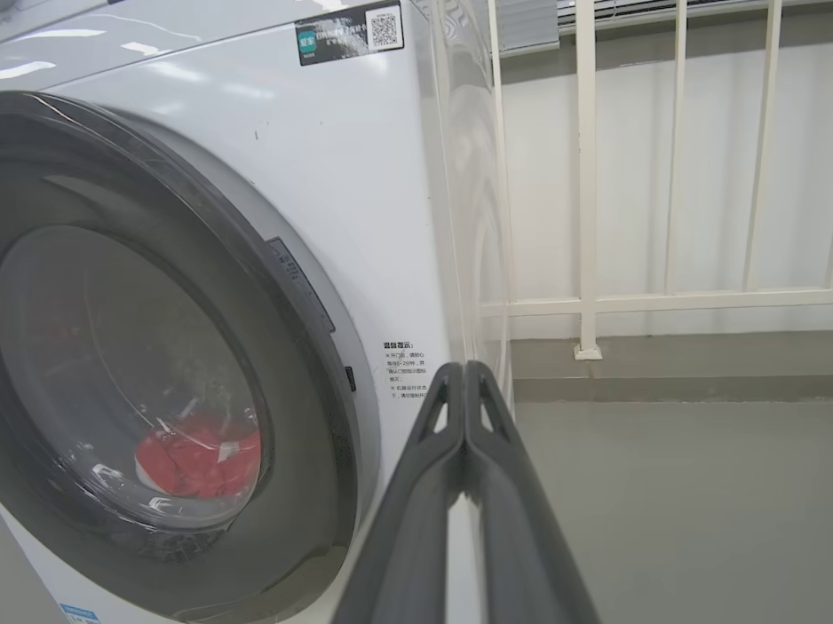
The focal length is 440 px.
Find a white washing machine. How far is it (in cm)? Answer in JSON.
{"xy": [194, 248], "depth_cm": 26.7}
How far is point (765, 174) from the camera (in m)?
1.003
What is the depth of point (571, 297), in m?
1.229
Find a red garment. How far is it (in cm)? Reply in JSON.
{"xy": [202, 465], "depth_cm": 46.8}
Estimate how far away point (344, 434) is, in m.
0.290
